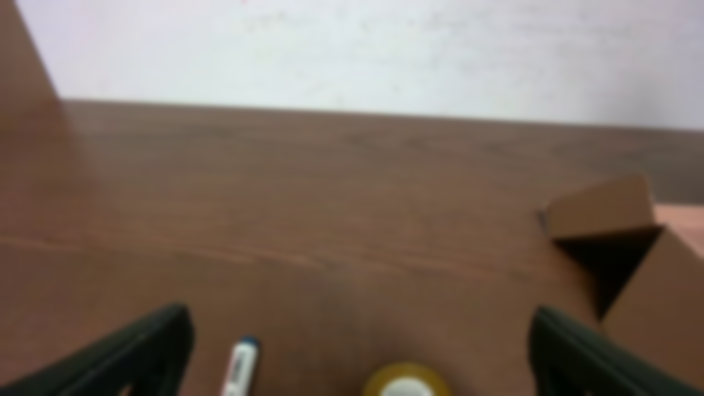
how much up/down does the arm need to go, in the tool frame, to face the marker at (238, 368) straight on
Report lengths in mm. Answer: 120 mm down.
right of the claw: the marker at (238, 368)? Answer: No.
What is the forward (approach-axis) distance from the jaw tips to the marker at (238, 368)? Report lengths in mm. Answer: 81 mm.
